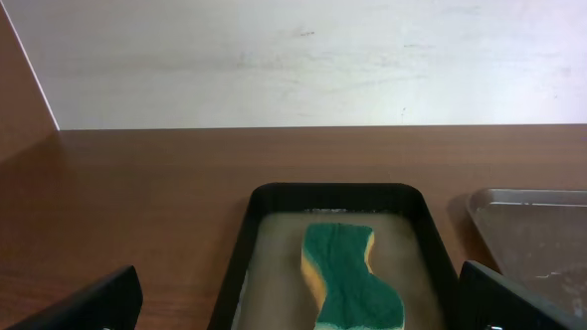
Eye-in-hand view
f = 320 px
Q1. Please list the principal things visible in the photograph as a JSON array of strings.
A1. ["green item with yellow edges", "black-rimmed tray", "grey tray", "brown surface", "pale wall-like background", "dark gripper fingers"]

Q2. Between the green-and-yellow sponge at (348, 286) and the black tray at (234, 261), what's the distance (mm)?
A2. roughly 104 millimeters

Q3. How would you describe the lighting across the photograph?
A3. The lighting is rather dim, with the pale upper background appearing brighter than the brown surface below it.

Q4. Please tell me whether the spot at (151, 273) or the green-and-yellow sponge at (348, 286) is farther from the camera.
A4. The spot at (151, 273), by depth.

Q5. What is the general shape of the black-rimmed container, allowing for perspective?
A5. Rectangular with rounded corners

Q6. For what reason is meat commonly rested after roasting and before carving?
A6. Resting allows the meat to retain more of its juices when it is carved.

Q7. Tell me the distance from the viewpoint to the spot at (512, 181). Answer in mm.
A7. Approximately 430 millimeters.

